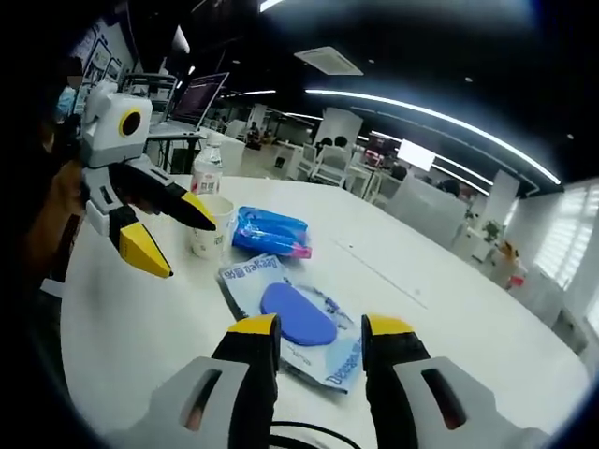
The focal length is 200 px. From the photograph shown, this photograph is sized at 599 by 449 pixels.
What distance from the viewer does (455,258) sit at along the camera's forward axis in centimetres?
74.5

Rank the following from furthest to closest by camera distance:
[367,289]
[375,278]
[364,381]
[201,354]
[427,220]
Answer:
[427,220], [375,278], [367,289], [364,381], [201,354]

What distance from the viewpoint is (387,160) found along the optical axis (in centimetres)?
332.3

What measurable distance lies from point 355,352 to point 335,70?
390.1 centimetres

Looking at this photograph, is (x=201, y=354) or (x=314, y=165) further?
(x=314, y=165)

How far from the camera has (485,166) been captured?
365.6cm

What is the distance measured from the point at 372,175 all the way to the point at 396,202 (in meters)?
2.607

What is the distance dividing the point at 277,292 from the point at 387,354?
0.680 feet

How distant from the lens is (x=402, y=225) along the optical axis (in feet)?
2.950

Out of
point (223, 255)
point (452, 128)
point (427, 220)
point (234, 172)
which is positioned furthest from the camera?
point (452, 128)

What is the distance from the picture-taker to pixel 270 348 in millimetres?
70

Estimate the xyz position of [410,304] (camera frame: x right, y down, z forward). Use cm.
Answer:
(18.2, 15.2, 34.5)

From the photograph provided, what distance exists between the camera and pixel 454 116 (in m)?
2.696

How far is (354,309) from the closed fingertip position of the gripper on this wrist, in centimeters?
18.5

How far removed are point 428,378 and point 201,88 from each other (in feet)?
2.963

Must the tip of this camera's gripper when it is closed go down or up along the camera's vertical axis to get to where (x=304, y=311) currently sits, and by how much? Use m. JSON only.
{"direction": "down", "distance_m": 0.052}

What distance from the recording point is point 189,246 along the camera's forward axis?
28.0cm

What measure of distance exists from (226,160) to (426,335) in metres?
2.052

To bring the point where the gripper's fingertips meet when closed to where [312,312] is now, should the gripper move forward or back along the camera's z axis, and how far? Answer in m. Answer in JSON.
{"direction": "forward", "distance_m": 0.113}

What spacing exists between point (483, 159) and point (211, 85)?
5.774m

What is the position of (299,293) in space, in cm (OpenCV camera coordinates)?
(-2.7, 9.2, 26.7)

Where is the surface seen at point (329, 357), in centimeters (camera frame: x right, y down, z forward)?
(1.3, 14.5, 18.8)

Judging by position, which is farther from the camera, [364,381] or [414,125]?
[414,125]

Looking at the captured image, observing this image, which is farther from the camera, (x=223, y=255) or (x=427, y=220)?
(x=427, y=220)

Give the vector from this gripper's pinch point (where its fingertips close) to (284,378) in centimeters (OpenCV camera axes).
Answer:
(-4.6, 9.9, 3.2)

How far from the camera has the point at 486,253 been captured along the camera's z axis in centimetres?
351.6

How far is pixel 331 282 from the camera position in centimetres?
34.0
